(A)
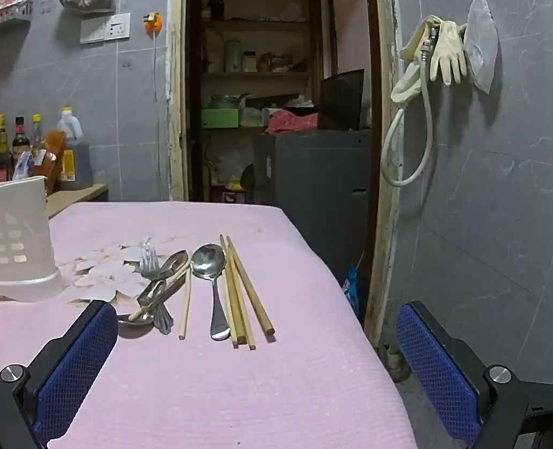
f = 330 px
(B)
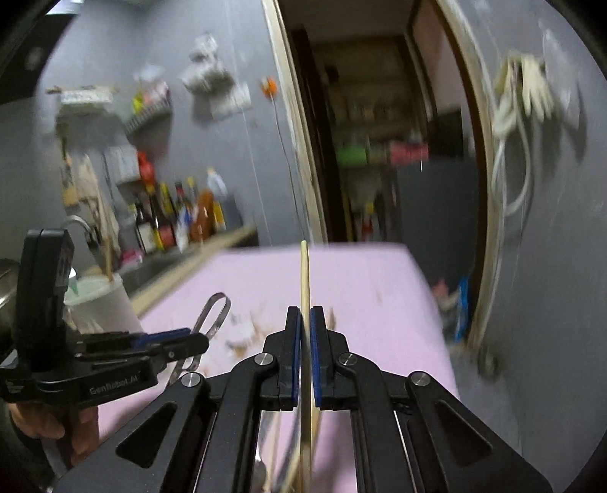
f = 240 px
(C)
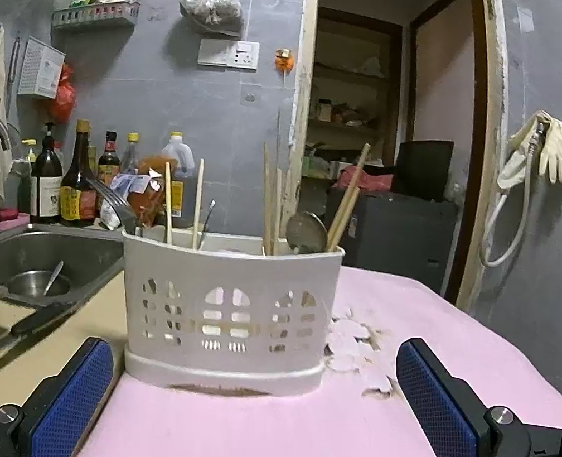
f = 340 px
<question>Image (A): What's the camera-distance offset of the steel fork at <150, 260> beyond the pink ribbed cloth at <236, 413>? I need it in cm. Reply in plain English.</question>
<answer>I'd say 22.1 cm.</answer>
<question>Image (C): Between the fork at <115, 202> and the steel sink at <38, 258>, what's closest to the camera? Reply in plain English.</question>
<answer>The nearer one is the fork.</answer>
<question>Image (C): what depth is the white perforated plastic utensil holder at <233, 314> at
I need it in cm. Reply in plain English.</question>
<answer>About 25.6 cm from the camera.</answer>
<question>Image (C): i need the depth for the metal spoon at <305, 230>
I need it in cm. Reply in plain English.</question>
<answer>Approximately 29.7 cm.</answer>
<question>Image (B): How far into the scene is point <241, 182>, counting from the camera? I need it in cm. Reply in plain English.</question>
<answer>The camera is 84.5 cm from point <241, 182>.</answer>
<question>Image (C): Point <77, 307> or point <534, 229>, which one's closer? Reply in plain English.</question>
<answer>I'd say point <77, 307>.</answer>
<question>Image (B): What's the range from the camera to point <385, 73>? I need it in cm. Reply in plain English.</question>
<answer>Around 152.7 cm.</answer>
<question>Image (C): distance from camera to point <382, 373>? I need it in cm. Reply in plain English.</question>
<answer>Maybe 32.0 cm.</answer>
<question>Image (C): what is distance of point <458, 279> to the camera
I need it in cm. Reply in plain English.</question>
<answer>Roughly 116.7 cm.</answer>
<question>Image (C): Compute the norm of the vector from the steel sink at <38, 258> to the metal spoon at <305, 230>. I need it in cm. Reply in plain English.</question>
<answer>Around 68.4 cm, point to point.</answer>
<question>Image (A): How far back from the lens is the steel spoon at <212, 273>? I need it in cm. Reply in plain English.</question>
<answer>36.7 cm.</answer>
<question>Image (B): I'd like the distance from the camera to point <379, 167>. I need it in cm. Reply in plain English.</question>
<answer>Roughly 184.6 cm.</answer>
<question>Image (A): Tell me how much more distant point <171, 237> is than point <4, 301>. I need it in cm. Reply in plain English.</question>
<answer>The gap is 22.3 cm.</answer>
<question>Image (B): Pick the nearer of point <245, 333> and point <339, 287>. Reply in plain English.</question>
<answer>Should be point <245, 333>.</answer>
